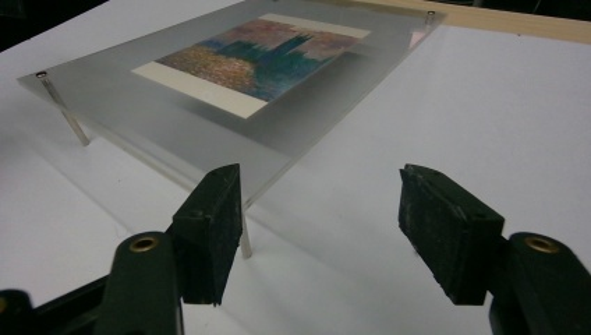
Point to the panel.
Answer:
(209, 131)

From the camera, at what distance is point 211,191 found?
3.13 inches

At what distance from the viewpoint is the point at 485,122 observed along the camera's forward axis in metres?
0.238

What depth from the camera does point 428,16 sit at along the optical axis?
1.190ft

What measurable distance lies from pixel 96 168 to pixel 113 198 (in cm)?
4.6

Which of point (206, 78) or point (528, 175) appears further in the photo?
point (206, 78)

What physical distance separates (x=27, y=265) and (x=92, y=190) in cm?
6.6

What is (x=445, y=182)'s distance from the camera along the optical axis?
0.275 ft

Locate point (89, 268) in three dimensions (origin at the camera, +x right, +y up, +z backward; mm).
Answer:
(-138, -69, -203)

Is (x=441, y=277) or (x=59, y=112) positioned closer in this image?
(x=441, y=277)

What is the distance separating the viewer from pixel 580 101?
23.8cm

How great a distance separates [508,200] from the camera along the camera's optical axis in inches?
7.65

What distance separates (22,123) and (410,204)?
407 millimetres

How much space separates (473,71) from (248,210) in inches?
9.33

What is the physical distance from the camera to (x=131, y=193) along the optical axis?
24.1cm

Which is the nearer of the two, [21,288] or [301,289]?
[301,289]

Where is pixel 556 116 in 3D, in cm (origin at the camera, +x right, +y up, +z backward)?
(20.1, 3.9, -23.1)

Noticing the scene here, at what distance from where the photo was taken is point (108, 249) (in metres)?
0.211
